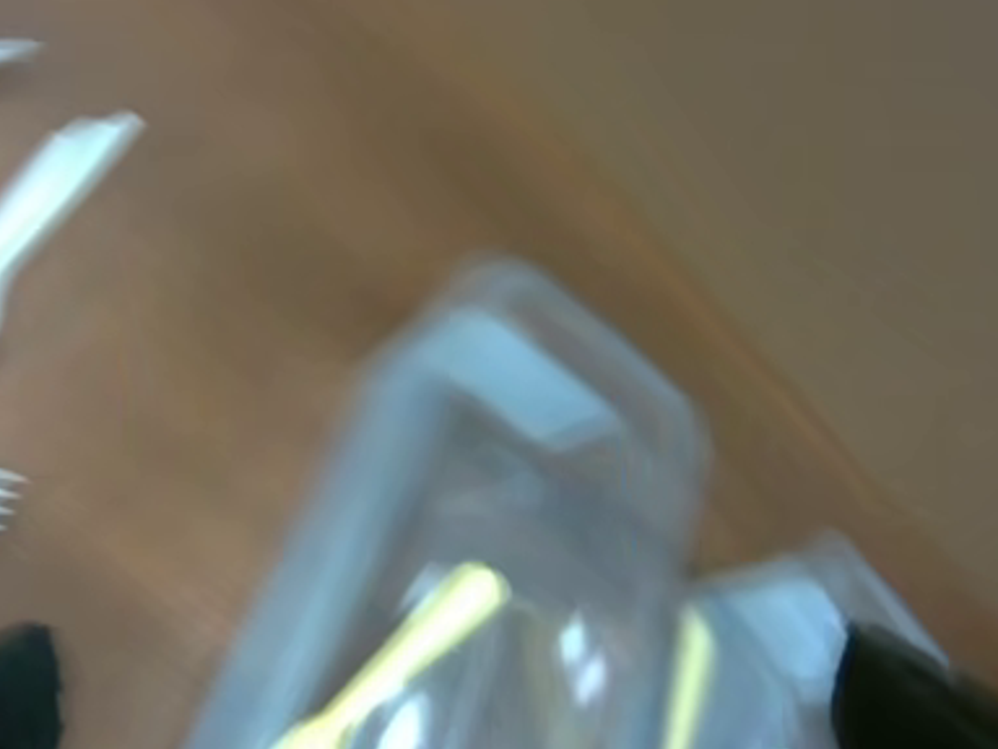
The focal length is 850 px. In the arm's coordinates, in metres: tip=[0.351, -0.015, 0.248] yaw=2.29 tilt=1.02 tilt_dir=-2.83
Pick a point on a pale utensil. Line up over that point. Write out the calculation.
Pale utensil: at (469, 596)
Going straight down, the gripper lands at: (32, 726)
Offset right in the picture ≈ 0.186 m
Offset up in the picture ≈ 0.065 m
Picture right, in the arm's axes = (cos(yaw), sin(yaw)) = (cos(2.29), sin(2.29)) = (-0.659, 0.752)
Picture up, in the arm's axes = (-sin(yaw), cos(yaw)) = (-0.752, -0.659)
Move = offset right * picture right + offset up * picture up = 0.186 * (-0.659, 0.752) + 0.065 * (-0.752, -0.659) = (-0.171, 0.097) m
New position = tip + move = (0.351, -0.015) + (-0.171, 0.097) = (0.180, 0.082) m
Distance to move = sqrt((-0.171)^2 + 0.097^2) = 0.197 m
Lined up already (within 0.02 m)? 0.197 >= 0.02, so no
